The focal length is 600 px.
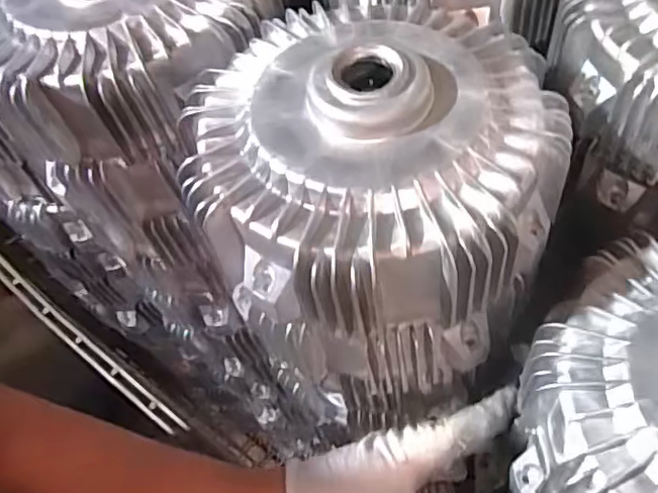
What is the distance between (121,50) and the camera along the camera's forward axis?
35.2 centimetres

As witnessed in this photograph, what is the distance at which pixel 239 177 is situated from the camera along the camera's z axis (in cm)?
28.8

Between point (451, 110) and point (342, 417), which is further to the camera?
point (342, 417)

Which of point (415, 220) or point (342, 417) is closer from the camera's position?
point (415, 220)

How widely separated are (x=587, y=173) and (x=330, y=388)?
0.746 ft

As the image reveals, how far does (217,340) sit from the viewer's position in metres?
0.623

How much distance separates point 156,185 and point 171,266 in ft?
0.350

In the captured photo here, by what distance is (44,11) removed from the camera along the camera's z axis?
1.196ft

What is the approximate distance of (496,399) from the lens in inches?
13.93

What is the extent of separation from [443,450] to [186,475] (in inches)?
5.72

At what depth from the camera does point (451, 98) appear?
0.289 metres

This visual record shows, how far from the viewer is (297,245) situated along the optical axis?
26.8 centimetres

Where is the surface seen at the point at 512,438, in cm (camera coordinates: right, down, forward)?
(11.8, 12.3, 37.6)

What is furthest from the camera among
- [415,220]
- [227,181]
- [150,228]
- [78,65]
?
[150,228]

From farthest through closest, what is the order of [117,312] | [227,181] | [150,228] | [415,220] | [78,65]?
[117,312], [150,228], [78,65], [227,181], [415,220]

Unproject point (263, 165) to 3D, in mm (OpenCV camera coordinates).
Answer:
(-29, -38, 284)

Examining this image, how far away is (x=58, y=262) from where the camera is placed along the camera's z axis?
2.272 feet

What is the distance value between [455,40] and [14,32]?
25.2 cm

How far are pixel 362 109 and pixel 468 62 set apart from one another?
0.071 metres

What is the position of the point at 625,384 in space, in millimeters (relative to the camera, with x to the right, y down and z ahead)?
(138, 64, 267)

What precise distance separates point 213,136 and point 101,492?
0.203 m

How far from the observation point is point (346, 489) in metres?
0.337

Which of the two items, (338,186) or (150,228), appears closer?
(338,186)
